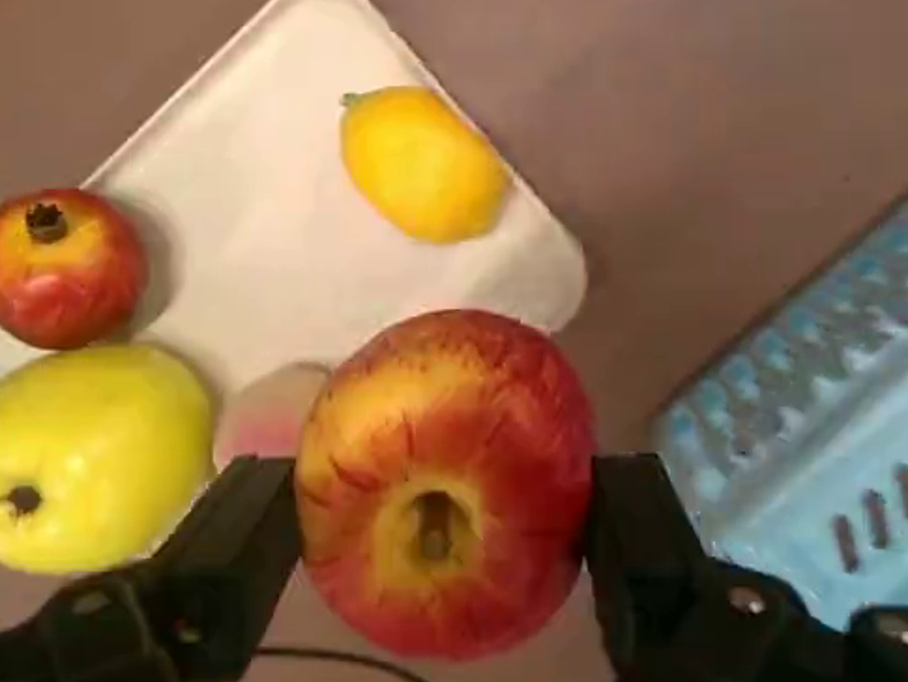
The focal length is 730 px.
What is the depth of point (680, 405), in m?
0.378
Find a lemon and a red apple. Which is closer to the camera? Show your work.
Lemon: at (424, 167), depth ≈ 32.1 cm
Red apple: at (440, 476), depth ≈ 12.0 cm
Comparison: 12.0 < 32.1
Answer: red apple
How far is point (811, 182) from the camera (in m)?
0.373
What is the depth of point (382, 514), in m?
0.121
